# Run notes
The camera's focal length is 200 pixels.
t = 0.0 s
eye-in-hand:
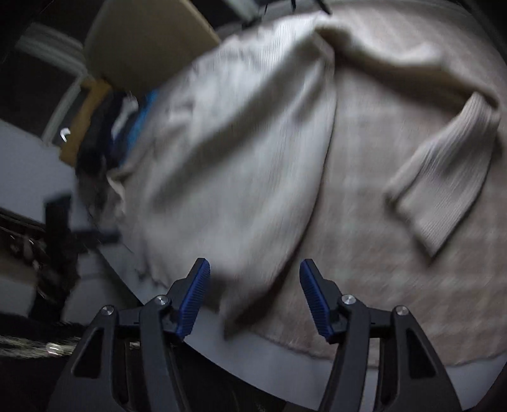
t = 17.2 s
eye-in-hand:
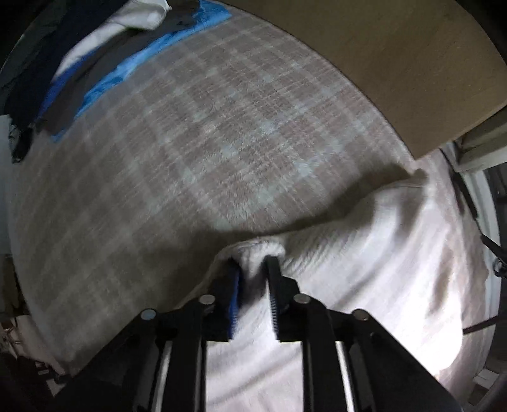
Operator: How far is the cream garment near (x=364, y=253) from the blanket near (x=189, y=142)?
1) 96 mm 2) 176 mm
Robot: 2)
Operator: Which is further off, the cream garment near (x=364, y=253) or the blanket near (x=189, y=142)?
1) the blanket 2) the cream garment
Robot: 1)
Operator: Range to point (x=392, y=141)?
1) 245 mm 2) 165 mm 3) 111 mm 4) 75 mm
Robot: 2)
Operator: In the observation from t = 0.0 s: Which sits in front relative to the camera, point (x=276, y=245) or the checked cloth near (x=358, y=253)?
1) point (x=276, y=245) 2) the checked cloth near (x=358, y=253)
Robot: 2)
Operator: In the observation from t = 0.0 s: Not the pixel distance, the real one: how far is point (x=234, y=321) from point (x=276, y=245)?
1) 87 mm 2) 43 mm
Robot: 1)
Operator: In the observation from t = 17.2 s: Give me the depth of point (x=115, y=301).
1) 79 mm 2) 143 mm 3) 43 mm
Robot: 2)
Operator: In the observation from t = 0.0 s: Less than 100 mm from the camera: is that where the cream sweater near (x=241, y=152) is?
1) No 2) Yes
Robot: 1)
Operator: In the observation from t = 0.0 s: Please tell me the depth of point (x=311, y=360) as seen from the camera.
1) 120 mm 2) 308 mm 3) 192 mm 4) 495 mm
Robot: 1)
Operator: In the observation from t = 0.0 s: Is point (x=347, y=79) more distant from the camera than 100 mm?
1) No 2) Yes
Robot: 2)
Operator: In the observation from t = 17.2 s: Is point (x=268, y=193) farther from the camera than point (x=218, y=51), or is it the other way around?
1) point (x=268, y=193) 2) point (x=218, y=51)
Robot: 2)
